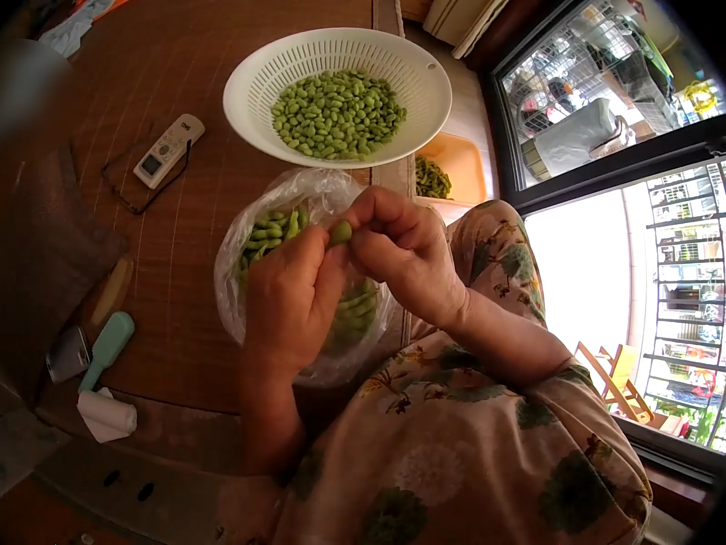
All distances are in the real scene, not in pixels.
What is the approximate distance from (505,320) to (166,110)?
1.886ft

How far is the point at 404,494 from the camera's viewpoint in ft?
0.561

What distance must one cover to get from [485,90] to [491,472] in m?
1.464

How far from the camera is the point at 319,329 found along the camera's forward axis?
196 millimetres

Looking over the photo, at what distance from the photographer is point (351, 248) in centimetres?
20.2

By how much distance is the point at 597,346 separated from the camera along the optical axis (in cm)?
133.2

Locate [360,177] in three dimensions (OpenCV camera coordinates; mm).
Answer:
(-2, -133, 375)

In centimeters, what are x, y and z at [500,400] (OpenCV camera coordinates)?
(13.0, 11.6, 21.6)

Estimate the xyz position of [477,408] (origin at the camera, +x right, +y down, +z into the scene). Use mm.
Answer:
(105, 119, 214)

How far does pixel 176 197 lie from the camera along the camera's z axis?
0.320m

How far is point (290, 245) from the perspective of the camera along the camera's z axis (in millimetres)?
194

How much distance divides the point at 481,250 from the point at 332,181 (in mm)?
322

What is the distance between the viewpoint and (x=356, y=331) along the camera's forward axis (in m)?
0.338

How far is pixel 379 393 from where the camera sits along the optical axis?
30.8 centimetres

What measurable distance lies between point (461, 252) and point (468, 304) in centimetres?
37.7

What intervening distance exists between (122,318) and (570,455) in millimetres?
522

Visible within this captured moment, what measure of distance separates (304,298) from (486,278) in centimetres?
41.0

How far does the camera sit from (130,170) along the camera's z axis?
12.07 inches
